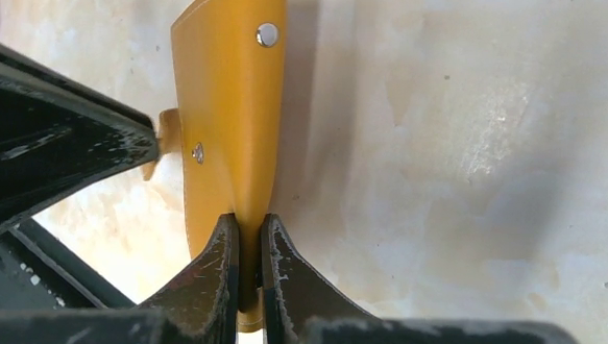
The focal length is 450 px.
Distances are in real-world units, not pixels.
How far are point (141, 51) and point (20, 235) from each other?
191 millimetres

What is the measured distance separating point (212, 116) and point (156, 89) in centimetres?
8.5

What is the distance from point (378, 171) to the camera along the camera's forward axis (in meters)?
0.156

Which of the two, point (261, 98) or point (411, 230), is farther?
point (411, 230)

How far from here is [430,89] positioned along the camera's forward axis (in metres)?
0.144

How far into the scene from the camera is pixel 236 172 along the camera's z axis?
133 millimetres

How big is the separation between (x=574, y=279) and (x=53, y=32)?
28.6 cm

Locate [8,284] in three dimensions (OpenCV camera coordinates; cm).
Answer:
(-22.0, 8.4, 31.9)

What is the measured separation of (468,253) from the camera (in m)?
0.143

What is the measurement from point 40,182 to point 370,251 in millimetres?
119

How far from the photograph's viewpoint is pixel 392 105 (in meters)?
0.151

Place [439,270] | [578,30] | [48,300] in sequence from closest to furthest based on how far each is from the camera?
[578,30] < [439,270] < [48,300]

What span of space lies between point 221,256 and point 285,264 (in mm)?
15

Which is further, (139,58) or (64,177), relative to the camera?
(139,58)

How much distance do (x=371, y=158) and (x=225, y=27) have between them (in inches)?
2.57

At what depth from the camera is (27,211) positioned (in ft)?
0.489

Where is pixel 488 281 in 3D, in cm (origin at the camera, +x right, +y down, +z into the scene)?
(5.5, 3.3, 14.0)

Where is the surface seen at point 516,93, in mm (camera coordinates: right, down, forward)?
(60, -22, 132)

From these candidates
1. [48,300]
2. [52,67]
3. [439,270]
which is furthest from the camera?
[48,300]

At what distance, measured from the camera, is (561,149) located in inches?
5.01

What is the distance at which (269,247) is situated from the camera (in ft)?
0.365

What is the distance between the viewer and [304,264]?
100mm

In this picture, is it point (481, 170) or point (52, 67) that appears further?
point (52, 67)
